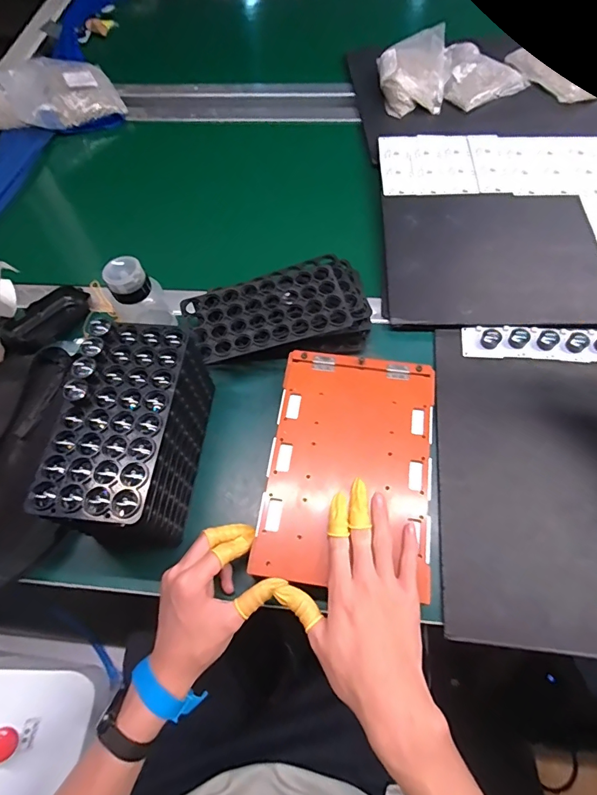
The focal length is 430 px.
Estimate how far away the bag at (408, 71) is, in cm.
76.1
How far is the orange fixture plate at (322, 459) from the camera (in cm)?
44.5
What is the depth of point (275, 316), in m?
0.520
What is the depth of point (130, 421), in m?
0.392
